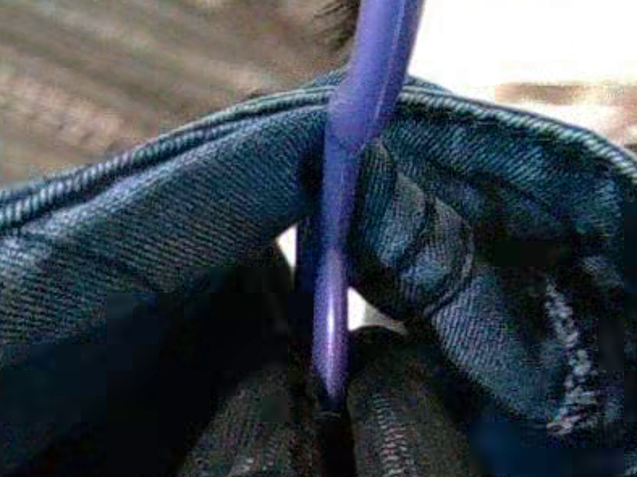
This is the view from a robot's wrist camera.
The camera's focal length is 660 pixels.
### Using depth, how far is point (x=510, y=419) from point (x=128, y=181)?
Roughly 7.1 centimeters

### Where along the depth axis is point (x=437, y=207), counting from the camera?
Roughly 9.3 centimeters

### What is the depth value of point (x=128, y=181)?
Roughly 7.2 centimeters

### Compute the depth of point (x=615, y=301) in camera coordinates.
Roughly 9.9 centimeters

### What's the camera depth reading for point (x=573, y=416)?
Roughly 10.1 centimeters

